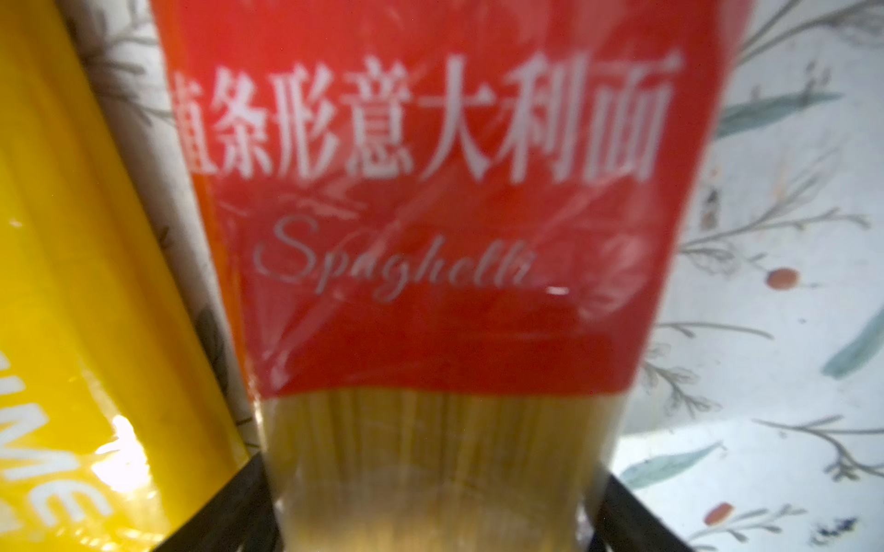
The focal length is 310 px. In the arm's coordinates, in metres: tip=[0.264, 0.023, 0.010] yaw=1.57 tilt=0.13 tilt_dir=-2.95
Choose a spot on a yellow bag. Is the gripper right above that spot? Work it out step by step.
Yellow bag: pixel (121, 447)
Going straight down, the gripper lands at: (422, 436)
Offset right in the image ~ -0.067 m
Offset up in the image ~ 0.020 m (measured parallel to the ground, though from here the point appears below the landing spot)
Image right, in the arm's axes = (cos(yaw), sin(yaw)) = (cos(1.57), sin(1.57)) = (0.001, 1.000)
Image up, in the arm's axes = (-sin(yaw), cos(yaw)) = (-1.000, 0.001)
Move = offset right * image right + offset up * image up = -0.067 * (0.001, 1.000) + 0.020 * (-1.000, 0.001) = (-0.020, -0.067) m
Goal = tip + move = (0.264, 0.023) + (-0.020, -0.067) = (0.244, -0.044) m
Length of the move = sqrt((-0.020)**2 + (-0.067)**2) = 0.070 m
Lined up (within 0.02 m)? 0.070 >= 0.02, so no
